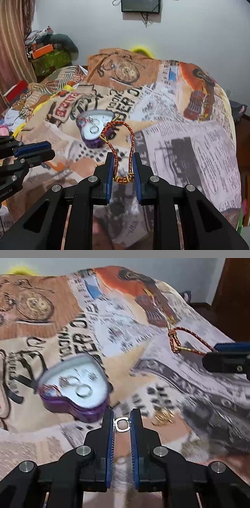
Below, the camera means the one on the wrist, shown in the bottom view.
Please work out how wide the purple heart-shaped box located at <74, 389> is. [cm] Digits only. 9.7
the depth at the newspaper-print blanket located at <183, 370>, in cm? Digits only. 27.6
